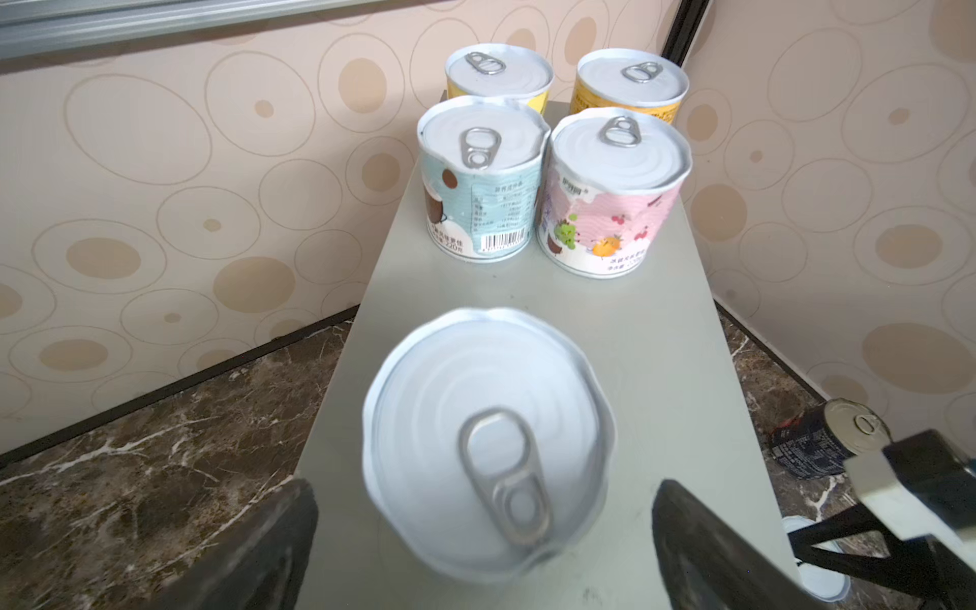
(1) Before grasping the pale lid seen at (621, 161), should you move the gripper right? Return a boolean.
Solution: true
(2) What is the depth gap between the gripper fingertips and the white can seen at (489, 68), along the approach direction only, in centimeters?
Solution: 22.1 cm
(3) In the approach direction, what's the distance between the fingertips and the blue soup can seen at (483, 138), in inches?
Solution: 5.7 in
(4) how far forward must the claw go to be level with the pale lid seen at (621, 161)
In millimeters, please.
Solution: 132 mm
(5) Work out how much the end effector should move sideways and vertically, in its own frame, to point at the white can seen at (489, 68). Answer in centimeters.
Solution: right by 0.8 cm, then up by 11.9 cm
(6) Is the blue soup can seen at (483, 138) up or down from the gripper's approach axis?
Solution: up
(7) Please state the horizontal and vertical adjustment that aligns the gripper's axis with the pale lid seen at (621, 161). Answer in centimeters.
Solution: right by 7.6 cm, then up by 7.0 cm
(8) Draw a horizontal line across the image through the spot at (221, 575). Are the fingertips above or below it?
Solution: above
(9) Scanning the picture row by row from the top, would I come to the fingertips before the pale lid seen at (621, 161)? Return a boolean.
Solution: false
